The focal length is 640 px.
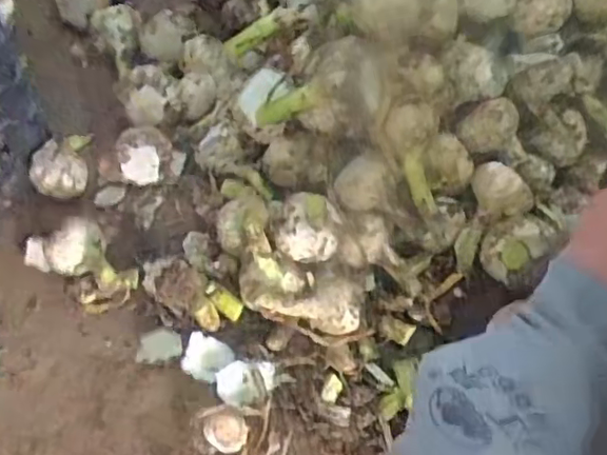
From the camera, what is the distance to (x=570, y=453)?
24.3 cm

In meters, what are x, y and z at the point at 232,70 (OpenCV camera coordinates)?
(-0.062, -0.138, 0.560)

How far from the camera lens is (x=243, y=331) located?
1.611 feet

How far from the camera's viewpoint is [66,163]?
51.7 centimetres

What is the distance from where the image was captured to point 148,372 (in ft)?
1.549

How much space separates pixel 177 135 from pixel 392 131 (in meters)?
0.208

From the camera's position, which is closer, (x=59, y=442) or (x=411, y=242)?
(x=59, y=442)

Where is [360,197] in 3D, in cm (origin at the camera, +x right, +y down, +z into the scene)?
(4.2, -2.2, 47.4)

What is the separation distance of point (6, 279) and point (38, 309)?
0.035m

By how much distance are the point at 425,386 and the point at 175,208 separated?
33.1cm

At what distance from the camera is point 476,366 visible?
0.278 m

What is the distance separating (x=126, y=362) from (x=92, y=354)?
0.027 metres

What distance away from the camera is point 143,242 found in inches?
21.07

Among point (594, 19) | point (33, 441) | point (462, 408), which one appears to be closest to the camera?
point (462, 408)

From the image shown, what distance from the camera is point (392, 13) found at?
17.65 inches

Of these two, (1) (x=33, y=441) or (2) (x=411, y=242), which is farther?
(2) (x=411, y=242)

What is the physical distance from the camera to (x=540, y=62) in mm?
485

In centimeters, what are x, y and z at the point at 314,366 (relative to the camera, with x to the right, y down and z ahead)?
(0.8, 10.1, 46.5)

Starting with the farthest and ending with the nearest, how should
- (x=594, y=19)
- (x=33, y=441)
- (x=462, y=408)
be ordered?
(x=594, y=19), (x=33, y=441), (x=462, y=408)

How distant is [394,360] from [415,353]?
18mm

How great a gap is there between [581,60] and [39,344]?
0.470 meters

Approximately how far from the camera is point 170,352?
46.5cm

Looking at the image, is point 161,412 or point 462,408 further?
point 161,412
